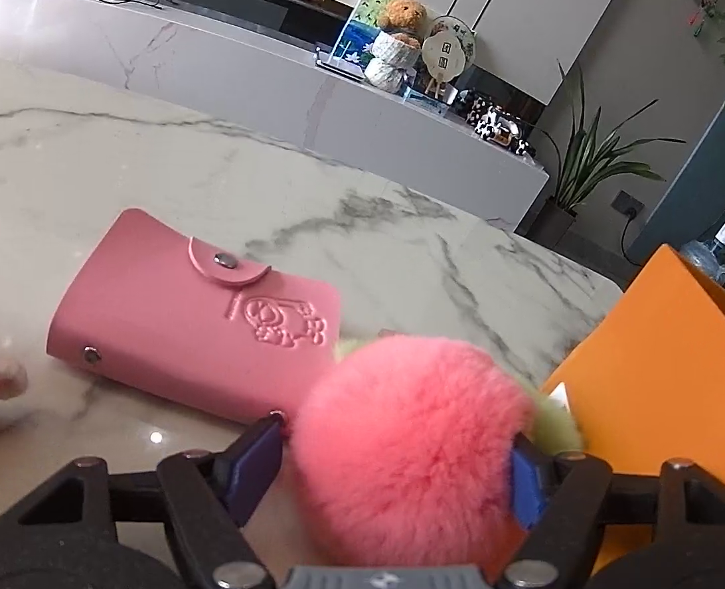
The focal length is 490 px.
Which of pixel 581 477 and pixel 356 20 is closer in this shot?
pixel 581 477

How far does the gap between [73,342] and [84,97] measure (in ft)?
0.875

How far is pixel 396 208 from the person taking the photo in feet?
1.246

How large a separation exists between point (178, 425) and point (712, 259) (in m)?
2.216

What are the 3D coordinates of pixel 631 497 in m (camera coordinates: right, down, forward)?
(0.051, 0.038, 0.079)

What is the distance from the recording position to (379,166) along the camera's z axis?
4.697 ft

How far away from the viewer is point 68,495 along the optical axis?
0.072 meters

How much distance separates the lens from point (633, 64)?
153.1cm

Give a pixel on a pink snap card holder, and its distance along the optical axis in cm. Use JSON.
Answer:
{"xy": [197, 318], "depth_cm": 16.5}

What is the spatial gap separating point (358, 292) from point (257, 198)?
0.303 feet

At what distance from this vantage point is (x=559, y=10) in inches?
54.66

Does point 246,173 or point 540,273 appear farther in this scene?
point 540,273

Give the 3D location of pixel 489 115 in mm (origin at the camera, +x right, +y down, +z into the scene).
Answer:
(404, -580, 1499)

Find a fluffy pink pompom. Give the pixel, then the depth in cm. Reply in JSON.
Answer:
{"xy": [416, 398], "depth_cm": 11.2}

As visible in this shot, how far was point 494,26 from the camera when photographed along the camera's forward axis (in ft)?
4.676

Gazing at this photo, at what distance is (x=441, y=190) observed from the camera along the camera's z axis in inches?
59.00

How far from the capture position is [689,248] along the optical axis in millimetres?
1802

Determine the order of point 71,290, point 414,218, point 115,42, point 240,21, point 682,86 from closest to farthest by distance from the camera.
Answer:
point 71,290 < point 414,218 < point 115,42 < point 240,21 < point 682,86

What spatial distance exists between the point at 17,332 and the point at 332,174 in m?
0.274

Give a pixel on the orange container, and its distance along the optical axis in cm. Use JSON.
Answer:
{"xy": [695, 364], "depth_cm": 11.4}
